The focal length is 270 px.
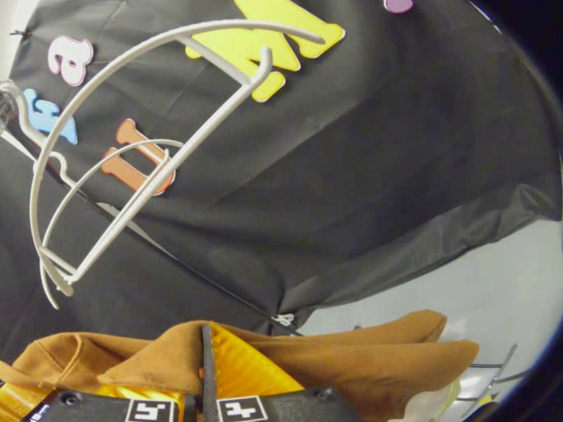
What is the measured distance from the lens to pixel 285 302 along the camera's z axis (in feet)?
4.995

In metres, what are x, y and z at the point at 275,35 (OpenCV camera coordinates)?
(0.036, -0.514, 0.548)

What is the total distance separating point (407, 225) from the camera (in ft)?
3.352

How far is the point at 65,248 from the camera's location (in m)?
0.719

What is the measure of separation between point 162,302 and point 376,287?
1049 mm

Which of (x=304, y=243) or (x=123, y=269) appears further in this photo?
(x=304, y=243)

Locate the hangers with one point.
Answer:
(150, 159)

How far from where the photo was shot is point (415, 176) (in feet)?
2.761

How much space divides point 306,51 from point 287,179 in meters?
0.458

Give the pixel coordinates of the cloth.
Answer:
(347, 360)

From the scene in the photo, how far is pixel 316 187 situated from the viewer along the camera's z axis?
87.5cm

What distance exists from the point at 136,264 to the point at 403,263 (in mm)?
1178

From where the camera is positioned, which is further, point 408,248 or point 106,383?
point 408,248

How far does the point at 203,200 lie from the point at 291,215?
0.325 metres

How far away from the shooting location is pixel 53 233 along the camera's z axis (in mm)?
681

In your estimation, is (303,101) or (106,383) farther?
(303,101)

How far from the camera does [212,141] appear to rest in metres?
0.760

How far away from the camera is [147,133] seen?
2.394 feet

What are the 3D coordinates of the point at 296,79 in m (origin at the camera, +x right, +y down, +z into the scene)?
(0.069, -0.398, 0.634)
